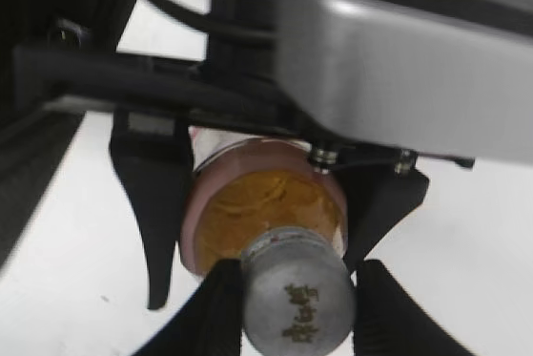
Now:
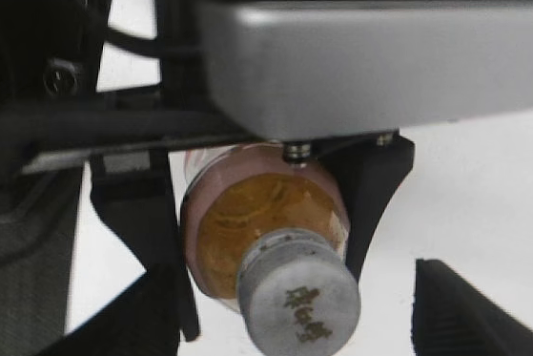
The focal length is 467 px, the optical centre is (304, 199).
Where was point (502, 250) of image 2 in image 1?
[459, 300]
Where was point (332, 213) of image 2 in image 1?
[338, 225]
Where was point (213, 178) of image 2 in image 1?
[230, 162]
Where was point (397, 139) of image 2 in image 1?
[412, 171]
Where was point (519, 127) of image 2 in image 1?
[502, 188]
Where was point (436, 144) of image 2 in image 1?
hidden
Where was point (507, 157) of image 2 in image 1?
[485, 214]
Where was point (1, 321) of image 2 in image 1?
out of view
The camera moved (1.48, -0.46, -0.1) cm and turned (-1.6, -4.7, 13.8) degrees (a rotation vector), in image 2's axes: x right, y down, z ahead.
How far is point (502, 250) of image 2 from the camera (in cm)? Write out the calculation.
Match in image 1: (459, 300)
Lens distortion: small
Without the rotation = (459, 300) rotated by (1.6, 4.7, -13.8) degrees = (521, 244)
Disparity in x = 521 - 502 = 19 px
Pixels from centre = 521 - 304 = 217 px
Depth = (focal length * move right - pixels from centre * move ahead) / disparity = (467 * 1.48 - 217 * (-0.1)) / 19 = (691.16 - (-21.7)) / 19 = 712.86 / 19 = 37.5 cm
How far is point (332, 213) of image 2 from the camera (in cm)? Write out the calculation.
Match in image 1: (338, 225)
Lens distortion: small
Without the rotation = (338, 225) rotated by (1.6, 4.7, -13.8) degrees = (380, 199)
Disparity in x = 380 - 332 = 48 px
Pixels from centre = 380 - 304 = 76 px
Depth = (focal length * move right - pixels from centre * move ahead) / disparity = (467 * 1.48 - 76 * (-0.1)) / 48 = (691.16 - (-7.6)) / 48 = 698.76 / 48 = 14.6 cm
